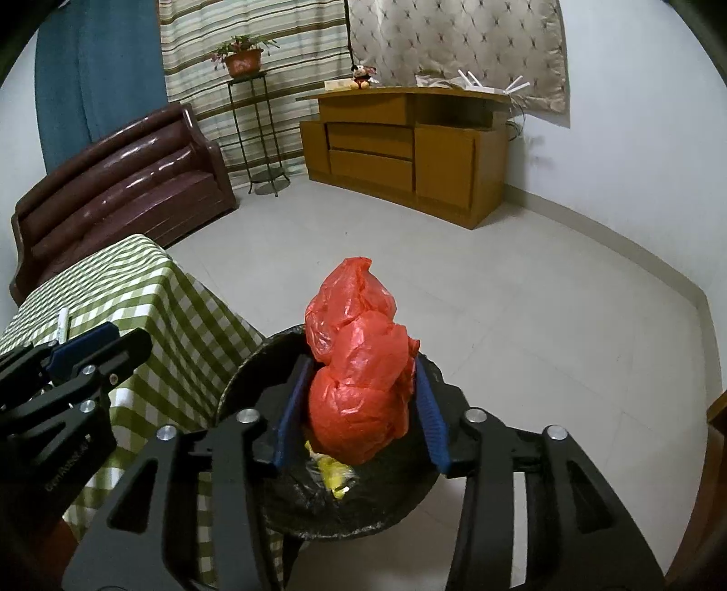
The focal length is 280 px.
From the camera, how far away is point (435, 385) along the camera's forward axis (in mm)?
91

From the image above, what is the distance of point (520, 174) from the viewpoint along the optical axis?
4.139ft

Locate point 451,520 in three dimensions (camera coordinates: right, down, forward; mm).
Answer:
(183, 474, 423)

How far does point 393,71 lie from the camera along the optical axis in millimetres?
1369

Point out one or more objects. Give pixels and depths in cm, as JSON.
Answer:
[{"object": "crumpled red bag", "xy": [359, 364], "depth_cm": 8.9}, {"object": "black-lined trash bin", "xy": [255, 373], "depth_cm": 25.9}]

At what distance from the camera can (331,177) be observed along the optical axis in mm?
1703

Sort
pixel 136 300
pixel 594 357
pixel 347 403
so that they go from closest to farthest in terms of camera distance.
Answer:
pixel 347 403, pixel 136 300, pixel 594 357

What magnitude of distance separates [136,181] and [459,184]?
2.020 metres

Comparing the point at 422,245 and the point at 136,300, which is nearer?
the point at 136,300

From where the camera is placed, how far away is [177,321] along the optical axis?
0.215m

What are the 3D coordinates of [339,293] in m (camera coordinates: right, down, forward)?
(-0.010, 0.000, 0.111)

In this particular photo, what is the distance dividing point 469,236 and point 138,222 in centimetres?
180.6

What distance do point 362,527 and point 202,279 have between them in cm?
126.8

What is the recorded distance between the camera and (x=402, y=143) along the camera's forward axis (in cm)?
117.6

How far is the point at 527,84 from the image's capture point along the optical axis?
857 millimetres

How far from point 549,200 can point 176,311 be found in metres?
1.626

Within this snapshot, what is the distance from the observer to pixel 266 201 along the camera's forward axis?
1.708m

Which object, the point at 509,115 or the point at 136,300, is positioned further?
the point at 509,115
